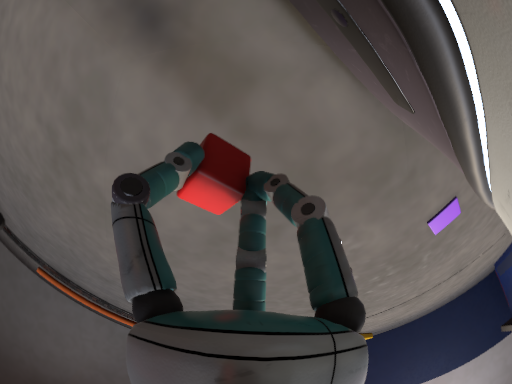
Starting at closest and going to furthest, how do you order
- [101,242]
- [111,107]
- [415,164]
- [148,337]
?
1. [148,337]
2. [111,107]
3. [415,164]
4. [101,242]

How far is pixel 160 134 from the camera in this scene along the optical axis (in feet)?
0.689

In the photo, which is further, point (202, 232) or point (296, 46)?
point (202, 232)

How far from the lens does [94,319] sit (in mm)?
3286

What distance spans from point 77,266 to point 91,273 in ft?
0.318

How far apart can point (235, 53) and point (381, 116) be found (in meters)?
0.178

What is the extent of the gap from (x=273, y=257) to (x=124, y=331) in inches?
260.95

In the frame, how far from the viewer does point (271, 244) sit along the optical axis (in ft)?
1.144

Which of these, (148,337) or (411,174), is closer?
(148,337)

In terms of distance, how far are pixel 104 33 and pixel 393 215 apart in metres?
0.516

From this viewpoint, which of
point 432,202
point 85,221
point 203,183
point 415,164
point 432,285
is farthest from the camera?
point 432,285

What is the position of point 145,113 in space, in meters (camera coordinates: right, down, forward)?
(-0.131, -0.093, 0.191)

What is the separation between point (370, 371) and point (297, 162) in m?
5.451

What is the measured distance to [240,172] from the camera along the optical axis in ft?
0.383

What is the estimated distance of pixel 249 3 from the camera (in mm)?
118

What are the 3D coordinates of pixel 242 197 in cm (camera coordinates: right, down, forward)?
(-0.8, 0.3, 11.2)

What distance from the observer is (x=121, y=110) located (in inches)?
7.29

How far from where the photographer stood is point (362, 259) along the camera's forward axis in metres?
0.397

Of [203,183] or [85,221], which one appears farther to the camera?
[85,221]

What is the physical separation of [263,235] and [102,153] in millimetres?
279

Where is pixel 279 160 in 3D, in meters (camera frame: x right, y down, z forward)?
(0.029, -0.038, 0.233)

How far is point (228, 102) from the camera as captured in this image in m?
0.187

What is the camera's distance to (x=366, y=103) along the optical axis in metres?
0.177
